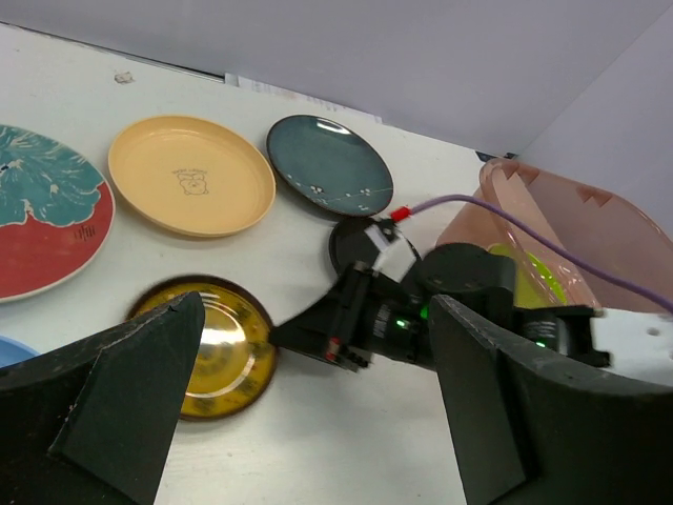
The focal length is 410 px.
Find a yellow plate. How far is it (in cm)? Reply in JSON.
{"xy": [190, 174], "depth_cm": 52.8}
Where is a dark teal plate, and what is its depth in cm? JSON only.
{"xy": [321, 158], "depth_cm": 65.7}
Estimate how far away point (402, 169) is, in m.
0.75
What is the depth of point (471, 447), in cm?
10.5
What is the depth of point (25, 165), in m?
0.43
